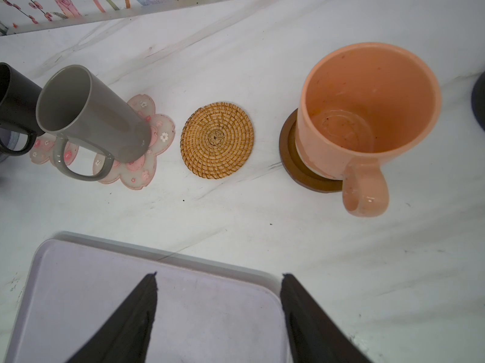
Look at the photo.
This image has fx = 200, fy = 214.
the brown disc at (218, 130) real width:
10.6 centimeters.
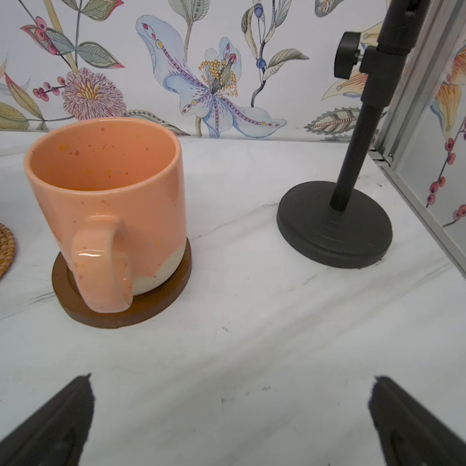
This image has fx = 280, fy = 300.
the peach mug real width:
8.0 centimeters.
